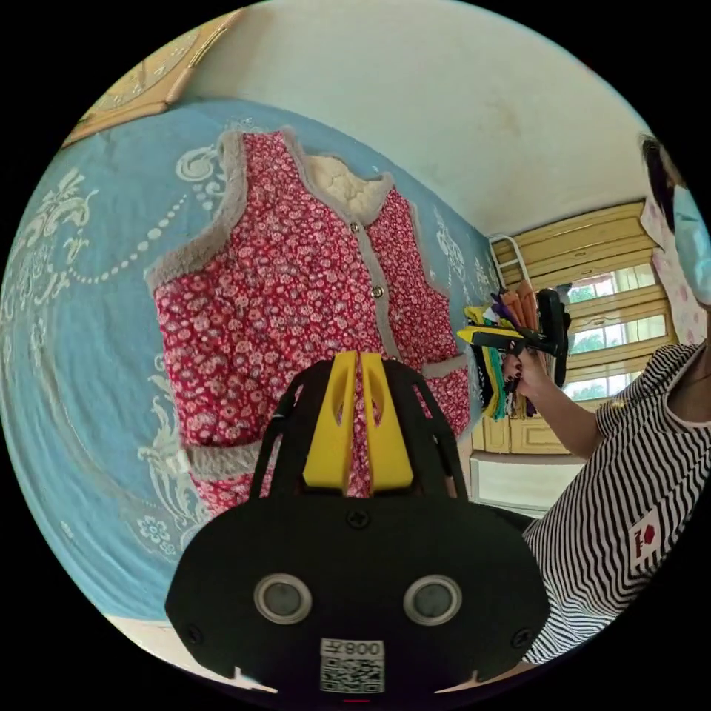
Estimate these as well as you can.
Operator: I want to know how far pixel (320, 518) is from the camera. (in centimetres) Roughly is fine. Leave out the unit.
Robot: 5
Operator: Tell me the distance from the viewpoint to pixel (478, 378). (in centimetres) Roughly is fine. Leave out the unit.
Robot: 63
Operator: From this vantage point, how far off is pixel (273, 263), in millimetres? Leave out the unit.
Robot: 205
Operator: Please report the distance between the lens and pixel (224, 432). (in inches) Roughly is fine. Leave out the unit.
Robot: 6
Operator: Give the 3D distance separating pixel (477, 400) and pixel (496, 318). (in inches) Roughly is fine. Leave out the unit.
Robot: 11
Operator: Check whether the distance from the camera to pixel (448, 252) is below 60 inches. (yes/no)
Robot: yes
